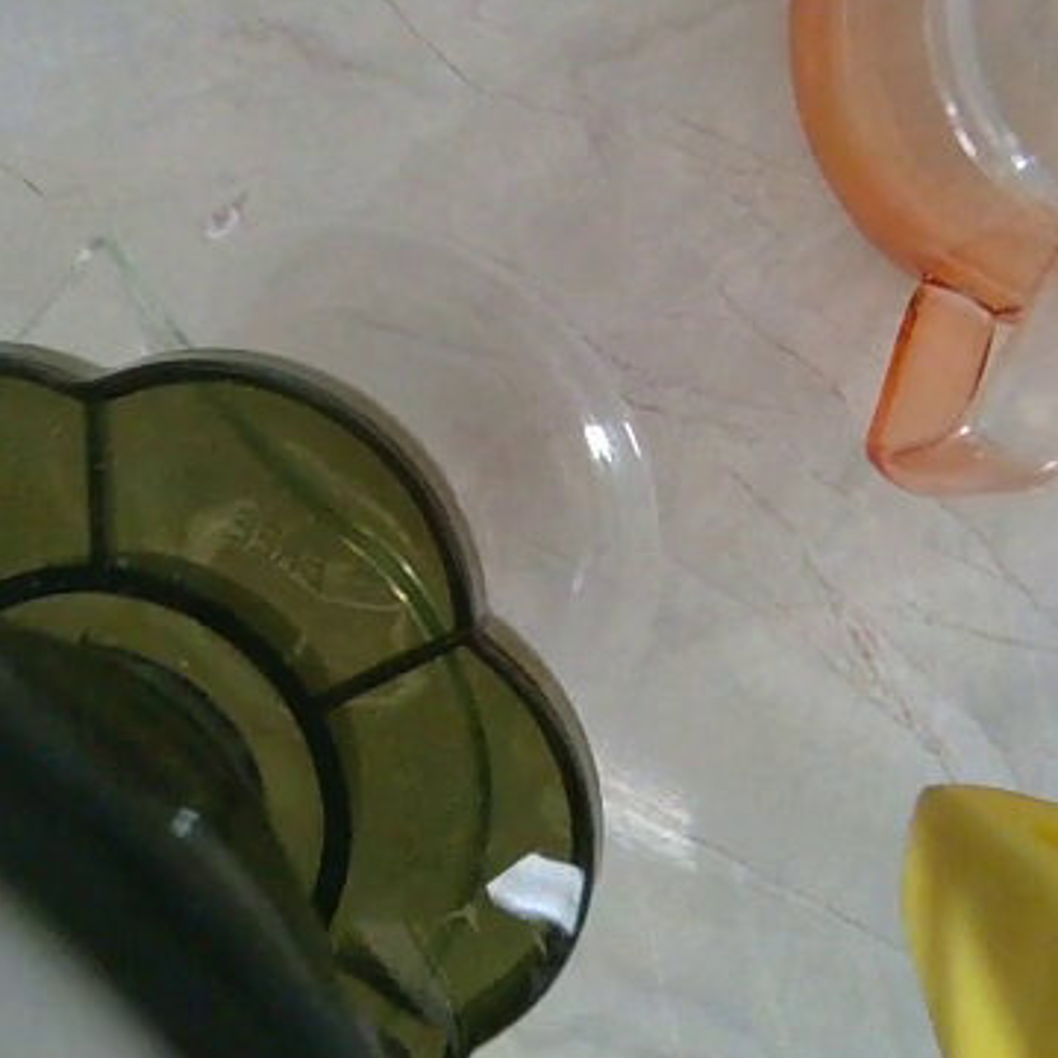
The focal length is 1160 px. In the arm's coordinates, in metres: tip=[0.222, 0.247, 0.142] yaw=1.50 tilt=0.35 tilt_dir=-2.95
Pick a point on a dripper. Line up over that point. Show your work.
Dripper: at (204, 533)
Spot straight below the gripper: (492, 761)
Gap right in the image ≈ -0.028 m
Gap up in the image ≈ 0.022 m
Image right, in the arm's axes = (cos(yaw), sin(yaw)) = (cos(1.50), sin(1.50)) = (0.071, 0.997)
Image up, in the arm's axes = (-sin(yaw), cos(yaw)) = (-0.997, 0.071)
Move = gap right × image right + gap up × image up = -0.028 × (0.071, 0.997) + 0.022 × (-0.997, 0.071) = (-0.024, -0.026) m
Target = tip + move = (0.222, 0.247) + (-0.024, -0.026) = (0.198, 0.221) m
Distance to move = √((-0.024)² + (-0.026)²) = 0.035 m
Lined up before the move (within 0.02 m)? 0.035 ≥ 0.02, so no
